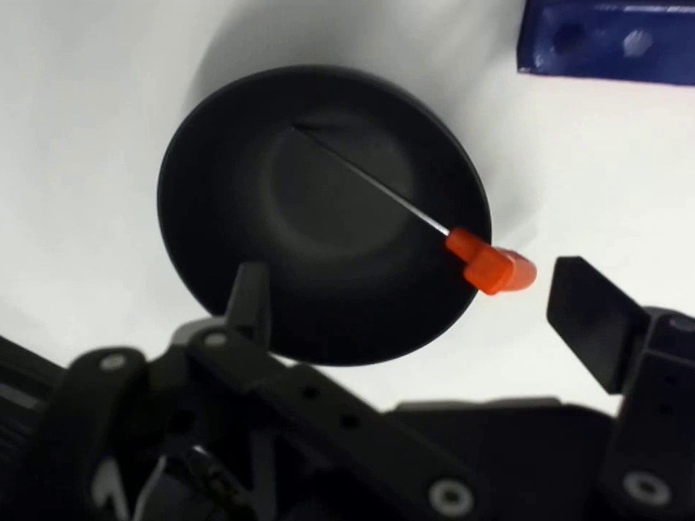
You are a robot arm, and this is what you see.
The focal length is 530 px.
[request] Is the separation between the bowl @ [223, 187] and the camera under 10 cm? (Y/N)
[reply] N
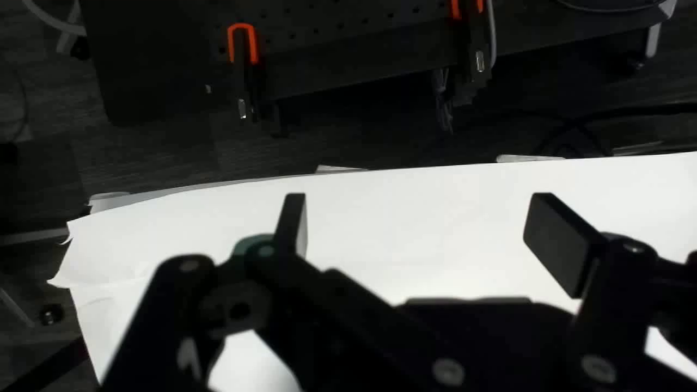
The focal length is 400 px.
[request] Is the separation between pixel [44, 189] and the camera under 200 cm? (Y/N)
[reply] Y
